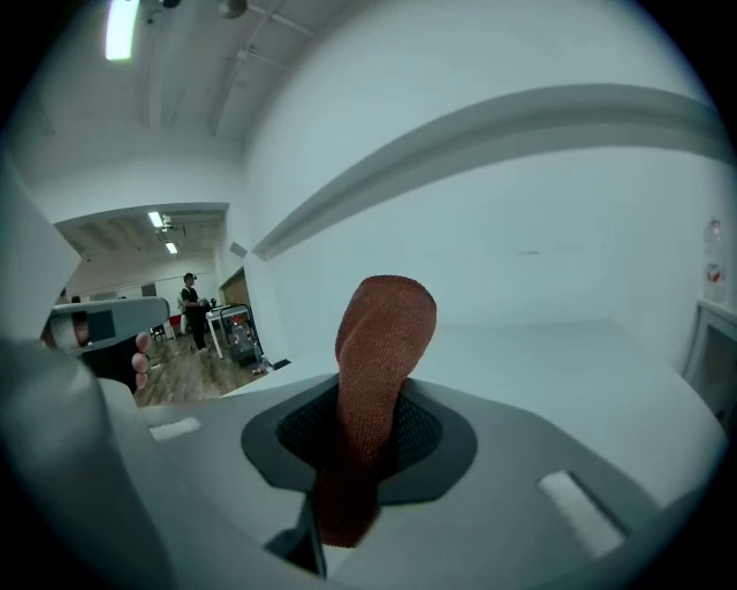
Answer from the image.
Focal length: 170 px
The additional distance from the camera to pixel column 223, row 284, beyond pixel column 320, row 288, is 242.9 cm.
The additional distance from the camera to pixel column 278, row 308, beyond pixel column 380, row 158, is 113.5 cm.
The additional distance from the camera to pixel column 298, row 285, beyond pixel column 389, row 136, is 84.3 cm.
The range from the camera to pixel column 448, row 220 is 58.5 cm.
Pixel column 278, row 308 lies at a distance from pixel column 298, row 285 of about 61.5 cm.
